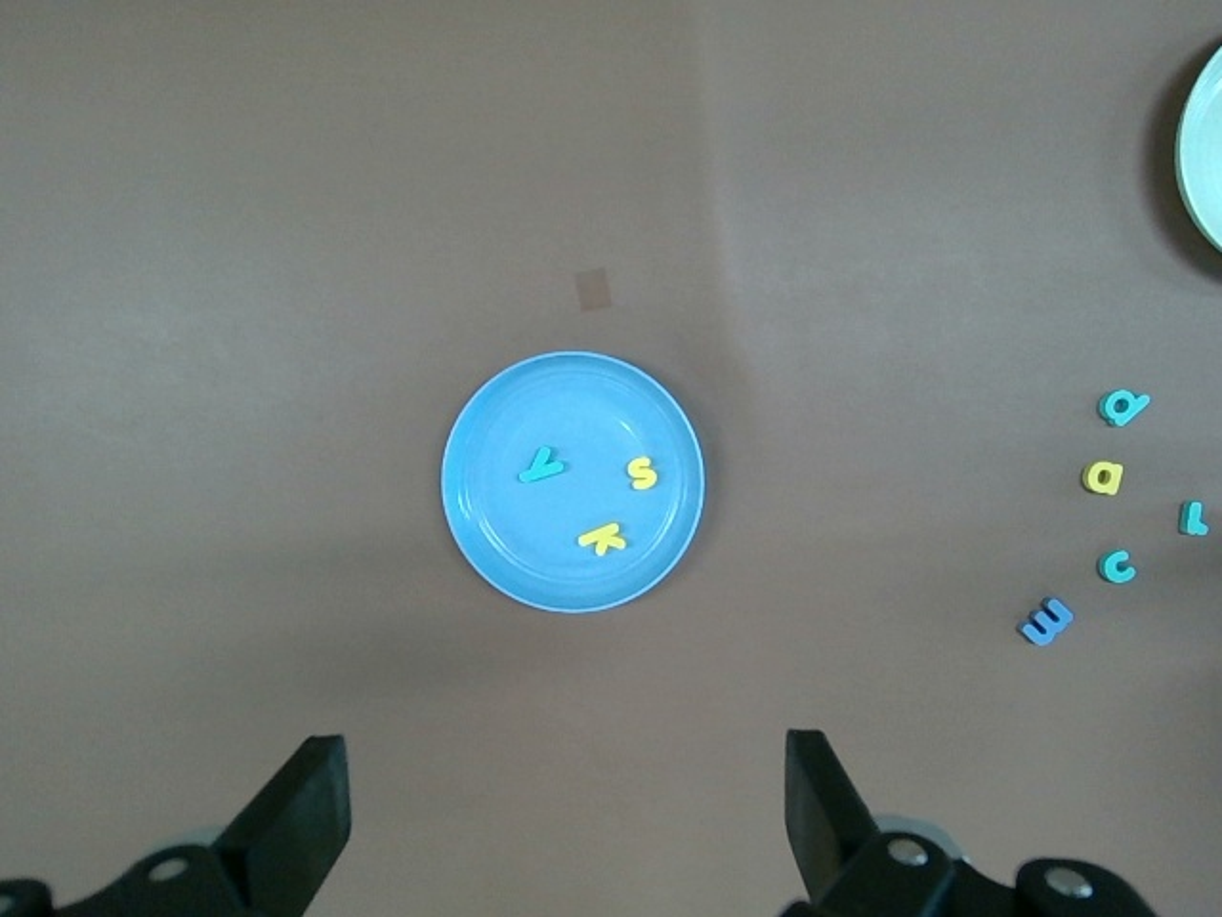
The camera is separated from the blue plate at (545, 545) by 58.1 cm.
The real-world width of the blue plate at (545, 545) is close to 20.0 cm.
